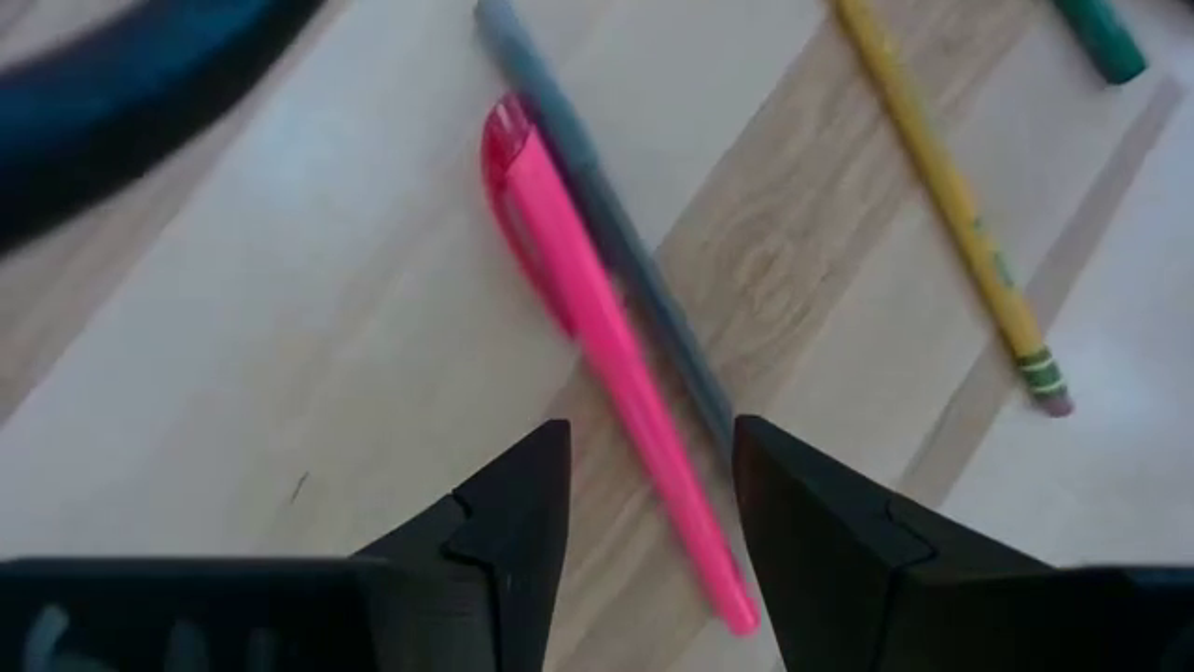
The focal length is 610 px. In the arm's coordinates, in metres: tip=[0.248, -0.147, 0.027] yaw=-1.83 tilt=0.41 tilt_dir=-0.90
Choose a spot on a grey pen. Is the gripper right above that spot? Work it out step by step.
Grey pen: at (609, 234)
Going straight down, the gripper lands at: (606, 419)
Offset right in the picture ≈ 0.001 m
Offset up in the picture ≈ 0.044 m
Picture right, in the arm's axes = (cos(yaw), sin(yaw)) = (cos(-1.83), sin(-1.83)) = (-0.256, -0.967)
Picture up, in the arm's axes = (-sin(yaw), cos(yaw)) = (0.967, -0.256)
Move = offset right · picture right + offset up · picture up = 0.001 · (-0.256, -0.967) + 0.044 · (0.967, -0.256) = (0.042, -0.012) m
Goal = tip + move = (0.248, -0.147) + (0.042, -0.012) = (0.290, -0.159) m
Distance to move = √(0.042² + (-0.012)²) = 0.044 m
Lined up (within 0.02 m)? 0.044 ≥ 0.02, so no
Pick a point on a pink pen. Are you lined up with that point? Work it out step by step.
Pink pen: at (609, 355)
Going straight down, the gripper lands at: (606, 419)
Offset right in the picture ≈ -0.001 m
Offset up in the picture ≈ 0.016 m
Picture right, in the arm's axes = (cos(yaw), sin(yaw)) = (cos(-1.83), sin(-1.83)) = (-0.256, -0.967)
Picture up, in the arm's axes = (-sin(yaw), cos(yaw)) = (0.967, -0.256)
Move = offset right · picture right + offset up · picture up = -0.001 · (-0.256, -0.967) + 0.016 · (0.967, -0.256) = (0.016, -0.003) m
Goal = tip + move = (0.248, -0.147) + (0.016, -0.003) = (0.264, -0.150) m
Distance to move = √(0.016² + (-0.003)²) = 0.016 m
Lined up (within 0.02 m)? 0.016 < 0.02, so yes
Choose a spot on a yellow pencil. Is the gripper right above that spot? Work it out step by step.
Yellow pencil: at (943, 189)
Going straight down, the gripper lands at: (606, 419)
Offset right in the picture ≈ 0.089 m
Offset up in the picture ≈ 0.058 m
Picture right, in the arm's axes = (cos(yaw), sin(yaw)) = (cos(-1.83), sin(-1.83)) = (-0.256, -0.967)
Picture up, in the arm's axes = (-sin(yaw), cos(yaw)) = (0.967, -0.256)
Move = offset right · picture right + offset up · picture up = 0.089 · (-0.256, -0.967) + 0.058 · (0.967, -0.256) = (0.033, -0.101) m
Goal = tip + move = (0.248, -0.147) + (0.033, -0.101) = (0.281, -0.248) m
Distance to move = √(0.033² + (-0.101)²) = 0.106 m
Lined up (within 0.02 m)? 0.106 ≥ 0.02, so no
